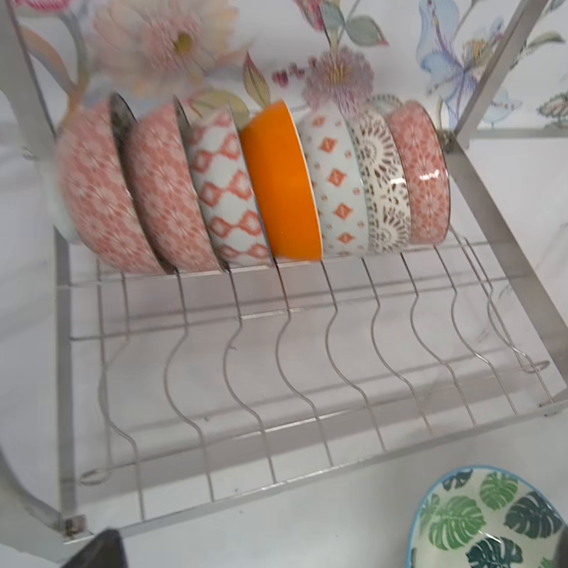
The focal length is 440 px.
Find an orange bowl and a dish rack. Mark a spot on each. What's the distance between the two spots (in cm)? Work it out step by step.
Orange bowl: pixel (268, 136), depth ~ 28.9 cm
Dish rack: pixel (238, 383), depth ~ 33.7 cm
Offset across the image ~ 16.3 cm
Depth offset = 33.7 - 28.9 = 4.8 cm
Total distance = sqrt(offset across the image**2 + depth offset**2) = sqrt(16.3**2 + 4.8**2) = 17.0 cm
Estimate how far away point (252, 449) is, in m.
0.316
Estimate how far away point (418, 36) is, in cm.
51.1
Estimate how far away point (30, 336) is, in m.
0.317
